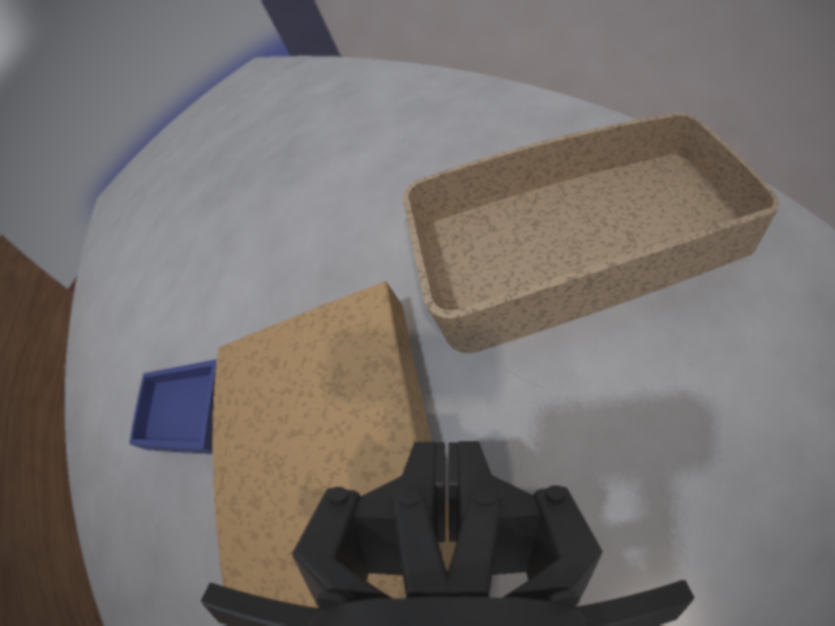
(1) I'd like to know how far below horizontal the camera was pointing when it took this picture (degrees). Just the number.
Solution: 55
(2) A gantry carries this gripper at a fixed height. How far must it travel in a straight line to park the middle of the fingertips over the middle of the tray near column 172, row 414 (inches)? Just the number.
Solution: 7.1
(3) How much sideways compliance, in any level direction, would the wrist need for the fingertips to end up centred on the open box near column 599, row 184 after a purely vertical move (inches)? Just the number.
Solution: 5.1
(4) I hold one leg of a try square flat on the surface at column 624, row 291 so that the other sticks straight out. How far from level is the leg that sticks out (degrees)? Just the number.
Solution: 0
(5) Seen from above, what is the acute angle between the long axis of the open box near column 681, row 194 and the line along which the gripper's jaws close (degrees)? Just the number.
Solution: 12
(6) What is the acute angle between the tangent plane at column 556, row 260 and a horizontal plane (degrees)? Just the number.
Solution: 0
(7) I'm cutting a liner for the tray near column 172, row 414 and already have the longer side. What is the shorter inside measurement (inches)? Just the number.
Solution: 1.7
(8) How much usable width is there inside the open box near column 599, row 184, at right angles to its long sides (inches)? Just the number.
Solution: 3.1
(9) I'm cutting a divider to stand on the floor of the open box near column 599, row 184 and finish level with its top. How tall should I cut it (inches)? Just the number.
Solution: 1.1
